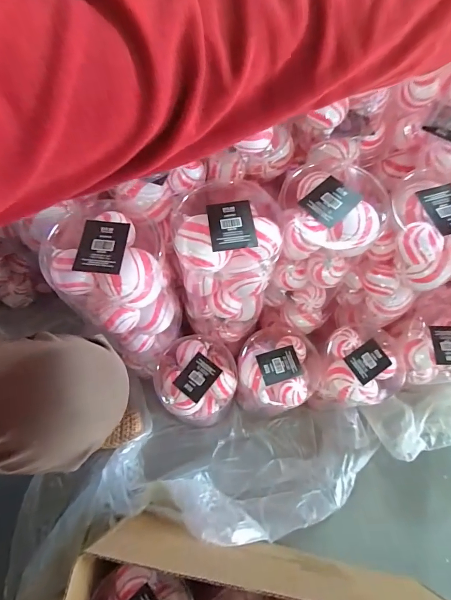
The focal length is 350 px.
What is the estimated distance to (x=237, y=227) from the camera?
1.259 feet

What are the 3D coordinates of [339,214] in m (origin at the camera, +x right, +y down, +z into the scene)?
(0.129, -0.098, 0.394)

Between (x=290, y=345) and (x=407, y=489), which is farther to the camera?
(x=407, y=489)

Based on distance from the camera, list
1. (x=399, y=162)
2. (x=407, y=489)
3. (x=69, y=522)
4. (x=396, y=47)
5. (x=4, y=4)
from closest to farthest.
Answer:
(x=4, y=4), (x=396, y=47), (x=399, y=162), (x=69, y=522), (x=407, y=489)

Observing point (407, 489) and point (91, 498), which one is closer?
point (91, 498)

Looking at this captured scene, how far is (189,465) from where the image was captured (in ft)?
2.174

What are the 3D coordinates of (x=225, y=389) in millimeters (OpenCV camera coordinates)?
(0, 137, 531)

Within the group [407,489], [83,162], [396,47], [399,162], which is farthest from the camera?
[407,489]

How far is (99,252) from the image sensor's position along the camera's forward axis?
14.46 inches

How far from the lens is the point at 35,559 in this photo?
56.1 cm

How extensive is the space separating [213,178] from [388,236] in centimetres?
23.8

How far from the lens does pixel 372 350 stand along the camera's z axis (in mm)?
545

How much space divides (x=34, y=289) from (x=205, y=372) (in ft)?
1.560

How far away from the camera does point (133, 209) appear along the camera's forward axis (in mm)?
411

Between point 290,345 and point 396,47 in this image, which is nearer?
point 396,47

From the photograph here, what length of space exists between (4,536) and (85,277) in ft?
2.047

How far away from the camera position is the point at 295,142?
0.442 m

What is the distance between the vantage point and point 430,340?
1.823ft

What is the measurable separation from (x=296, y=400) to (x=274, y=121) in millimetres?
424

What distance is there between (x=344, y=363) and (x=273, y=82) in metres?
0.468

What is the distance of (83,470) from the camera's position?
0.664 meters

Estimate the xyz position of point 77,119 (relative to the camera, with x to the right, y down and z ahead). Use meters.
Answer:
(-0.060, -0.073, 0.140)

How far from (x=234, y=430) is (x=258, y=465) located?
0.077 metres
